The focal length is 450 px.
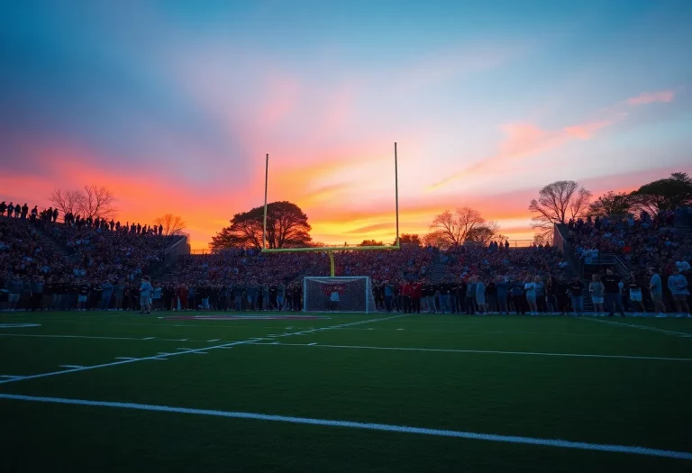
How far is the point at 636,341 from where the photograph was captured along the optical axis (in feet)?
27.1

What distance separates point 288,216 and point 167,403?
60825mm

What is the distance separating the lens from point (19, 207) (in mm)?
33844

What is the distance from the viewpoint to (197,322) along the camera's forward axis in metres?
13.8

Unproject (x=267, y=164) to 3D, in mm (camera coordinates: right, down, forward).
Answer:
(-4398, -4021, 24891)

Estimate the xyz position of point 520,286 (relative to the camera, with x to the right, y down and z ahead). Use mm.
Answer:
(7461, 2121, 19094)

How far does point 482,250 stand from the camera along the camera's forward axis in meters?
31.9

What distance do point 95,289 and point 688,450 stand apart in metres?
27.6

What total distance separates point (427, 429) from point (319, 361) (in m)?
3.15

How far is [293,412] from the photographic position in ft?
11.6

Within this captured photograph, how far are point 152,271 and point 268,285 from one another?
14503 millimetres

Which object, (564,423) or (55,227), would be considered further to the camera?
(55,227)

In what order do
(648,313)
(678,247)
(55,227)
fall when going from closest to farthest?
(648,313) → (678,247) → (55,227)

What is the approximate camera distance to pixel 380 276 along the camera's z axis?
1214 inches

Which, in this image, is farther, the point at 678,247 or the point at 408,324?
the point at 678,247

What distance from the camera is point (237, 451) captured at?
104 inches

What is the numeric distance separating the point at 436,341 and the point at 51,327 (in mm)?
10056

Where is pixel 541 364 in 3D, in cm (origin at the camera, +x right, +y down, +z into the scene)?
(250, 164, 572)

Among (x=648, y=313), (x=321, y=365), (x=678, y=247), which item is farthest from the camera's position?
(x=678, y=247)

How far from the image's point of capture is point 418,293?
69.5 feet

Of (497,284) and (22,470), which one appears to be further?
(497,284)

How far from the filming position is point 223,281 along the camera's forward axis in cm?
3409

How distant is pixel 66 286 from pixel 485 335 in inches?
880
